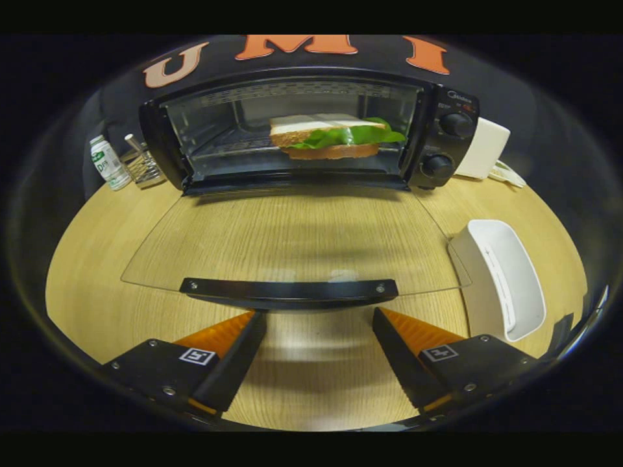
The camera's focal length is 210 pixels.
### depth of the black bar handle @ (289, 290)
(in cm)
14 centimetres

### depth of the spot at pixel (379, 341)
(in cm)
12 centimetres

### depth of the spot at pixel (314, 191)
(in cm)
29 centimetres

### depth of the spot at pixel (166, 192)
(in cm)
31 centimetres

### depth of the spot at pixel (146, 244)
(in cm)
21 centimetres

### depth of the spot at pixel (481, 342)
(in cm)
6 centimetres

